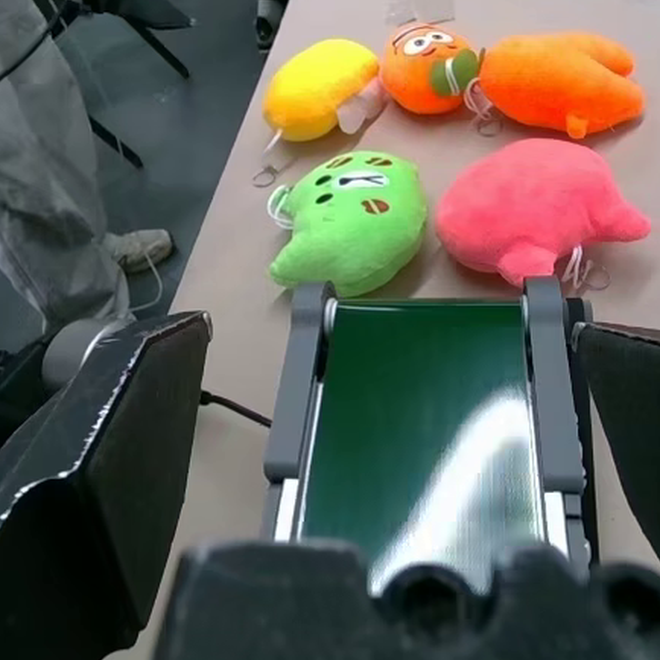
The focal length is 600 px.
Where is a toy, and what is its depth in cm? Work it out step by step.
Location: (522, 207)
Endpoints: (442, 244), (611, 176)
Span in pixels = √((611 − 442)² + (244 − 176)²) = 182 px
True span ≈ 9.5 cm
Distance from the camera = focal length × true span / span in pixels = 600 × 9.5 / 182 = 31.3 cm
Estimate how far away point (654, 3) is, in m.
0.494
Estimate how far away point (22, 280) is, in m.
1.081
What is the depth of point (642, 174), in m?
0.375
